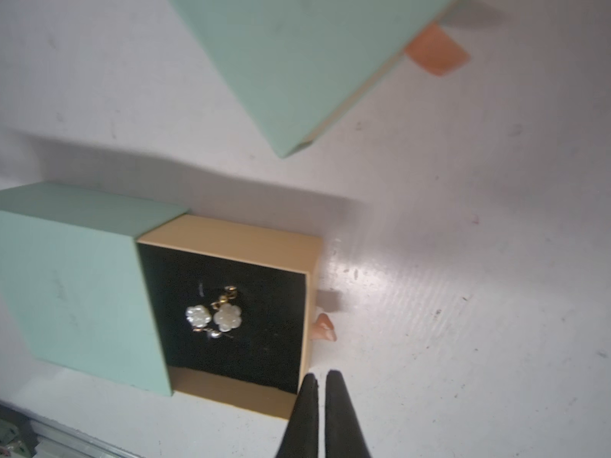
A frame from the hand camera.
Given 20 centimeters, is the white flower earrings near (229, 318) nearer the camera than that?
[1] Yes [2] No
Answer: 1
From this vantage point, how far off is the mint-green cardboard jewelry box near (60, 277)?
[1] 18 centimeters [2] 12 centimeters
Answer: 2
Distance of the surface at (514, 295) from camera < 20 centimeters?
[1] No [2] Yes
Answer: 2
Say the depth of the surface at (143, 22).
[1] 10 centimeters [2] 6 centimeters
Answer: 1
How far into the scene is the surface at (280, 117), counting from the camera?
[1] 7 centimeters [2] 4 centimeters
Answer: 1
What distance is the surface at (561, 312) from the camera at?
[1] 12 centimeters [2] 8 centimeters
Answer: 1
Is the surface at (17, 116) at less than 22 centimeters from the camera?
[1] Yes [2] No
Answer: 1
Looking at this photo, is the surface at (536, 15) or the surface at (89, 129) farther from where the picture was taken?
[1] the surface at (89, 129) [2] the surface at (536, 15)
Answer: 1
